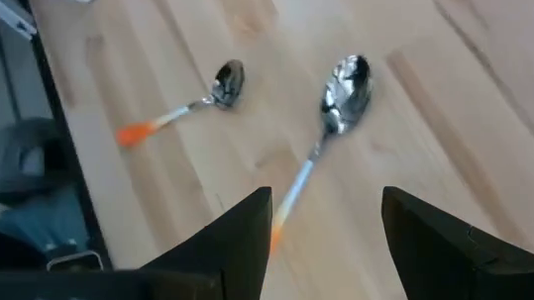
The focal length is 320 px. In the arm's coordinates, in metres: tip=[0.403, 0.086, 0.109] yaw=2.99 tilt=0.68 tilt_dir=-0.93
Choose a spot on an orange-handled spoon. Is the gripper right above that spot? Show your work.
Orange-handled spoon: at (330, 121)
Where the gripper would land: (405, 190)
Gap right in the image ~ -0.044 m
Gap up in the image ~ 0.046 m
Image right, in the arm's axes = (cos(yaw), sin(yaw)) = (cos(2.99), sin(2.99)) = (-0.989, 0.151)
Image up, in the arm's axes = (-sin(yaw), cos(yaw)) = (-0.151, -0.989)
Move = gap right * image right + gap up * image up = -0.044 * (-0.989, 0.151) + 0.046 * (-0.151, -0.989) = (0.037, -0.052) m
New position = tip + move = (0.403, 0.086) + (0.037, -0.052) = (0.440, 0.034) m
Distance to move = sqrt(0.037**2 + (-0.052)**2) = 0.064 m
Lined up (within 0.02 m)? 0.064 >= 0.02, so no
